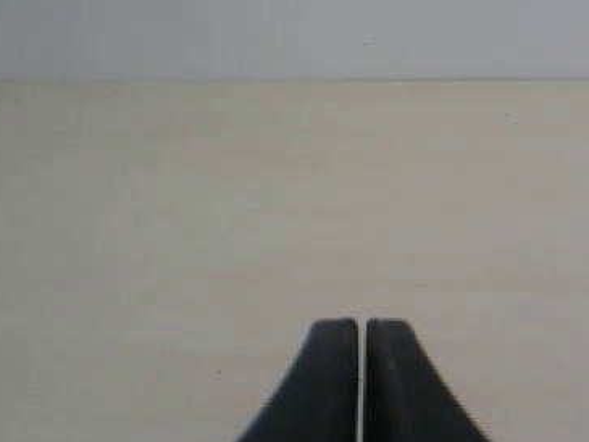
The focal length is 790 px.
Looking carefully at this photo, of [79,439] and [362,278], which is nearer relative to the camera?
[79,439]

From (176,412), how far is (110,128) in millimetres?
292

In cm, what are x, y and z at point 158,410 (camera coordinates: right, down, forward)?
(-6.0, 8.5, 37.4)

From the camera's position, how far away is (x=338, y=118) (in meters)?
0.596

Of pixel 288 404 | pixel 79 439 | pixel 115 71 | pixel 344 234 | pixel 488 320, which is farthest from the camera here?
pixel 115 71

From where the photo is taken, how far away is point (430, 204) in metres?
0.496

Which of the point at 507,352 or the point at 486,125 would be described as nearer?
the point at 507,352

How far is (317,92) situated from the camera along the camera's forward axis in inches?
24.95

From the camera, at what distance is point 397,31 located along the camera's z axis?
23.99 inches

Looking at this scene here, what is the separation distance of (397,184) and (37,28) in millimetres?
322

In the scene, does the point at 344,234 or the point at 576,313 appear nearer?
the point at 576,313

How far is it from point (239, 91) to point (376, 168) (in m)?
0.164

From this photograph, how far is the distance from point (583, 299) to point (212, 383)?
197 mm

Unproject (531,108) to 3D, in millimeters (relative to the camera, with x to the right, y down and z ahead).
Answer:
(182, -86, 594)

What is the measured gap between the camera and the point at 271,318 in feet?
1.371

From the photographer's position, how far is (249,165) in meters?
0.548

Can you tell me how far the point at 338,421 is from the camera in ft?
0.288

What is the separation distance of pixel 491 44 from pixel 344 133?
0.144 meters

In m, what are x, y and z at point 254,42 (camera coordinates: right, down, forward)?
(-0.032, -0.142, 0.627)

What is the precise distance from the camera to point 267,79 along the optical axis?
0.652 meters

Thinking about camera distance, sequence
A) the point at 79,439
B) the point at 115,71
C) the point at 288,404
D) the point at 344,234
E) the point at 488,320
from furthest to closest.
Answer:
the point at 115,71, the point at 344,234, the point at 488,320, the point at 79,439, the point at 288,404

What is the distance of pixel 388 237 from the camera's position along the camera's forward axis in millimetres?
469

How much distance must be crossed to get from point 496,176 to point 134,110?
28.6 centimetres
